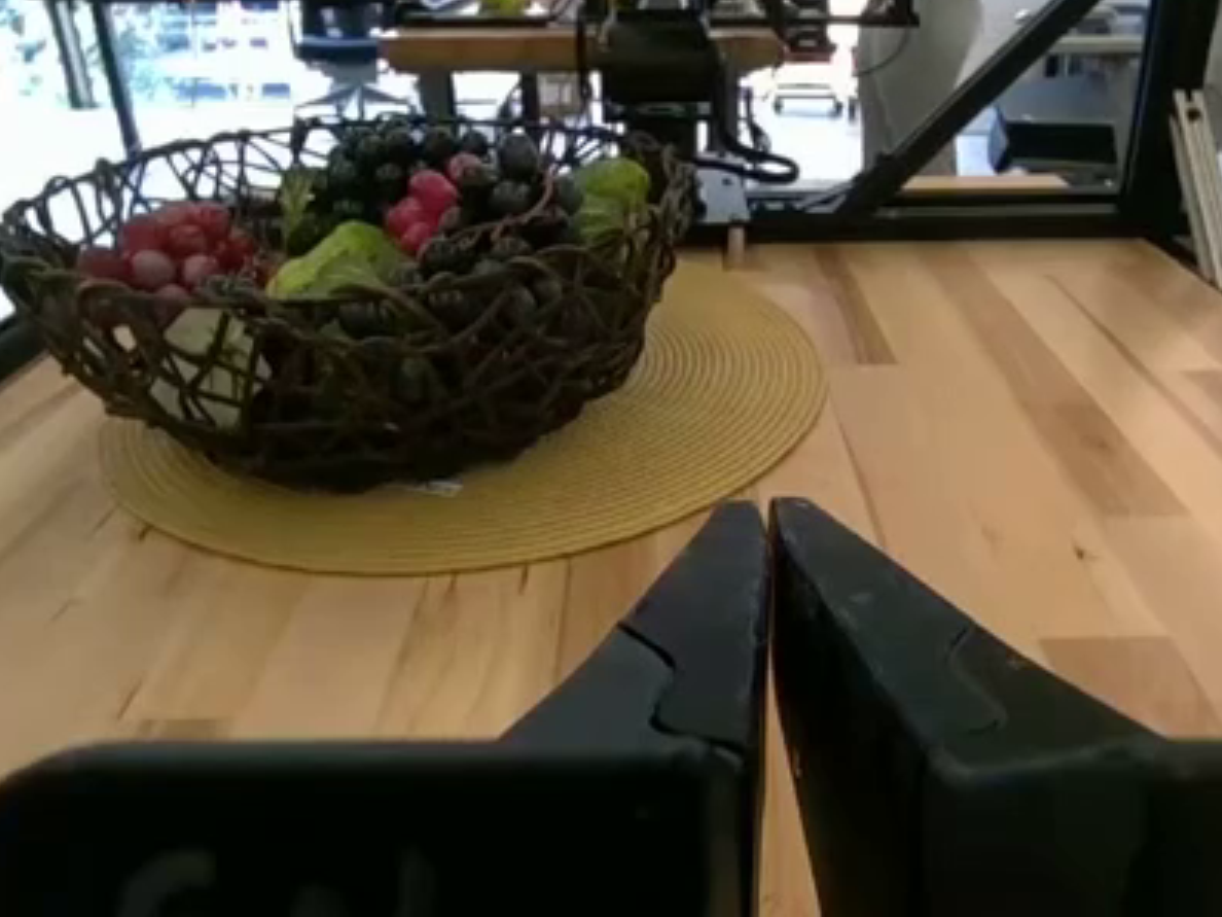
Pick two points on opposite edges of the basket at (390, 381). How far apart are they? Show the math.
Physical size ≈ 25.5 cm
Edge pixels: (12, 297), (647, 313)
Size in pixels = √((647 - 12)² + (313 - 297)²) = 635 px
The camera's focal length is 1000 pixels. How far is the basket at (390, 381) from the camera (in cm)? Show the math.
Depth = focal length · physical size / size in pixels = 1000 · 25.5 / 635 = 40.2 cm
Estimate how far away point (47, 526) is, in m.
0.414
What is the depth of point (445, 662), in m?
0.337
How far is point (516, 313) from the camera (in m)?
0.387
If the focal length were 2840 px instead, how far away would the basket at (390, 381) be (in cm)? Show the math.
Depth = focal length · physical size / size in pixels = 2840 · 25.5 / 635 = 114.0 cm
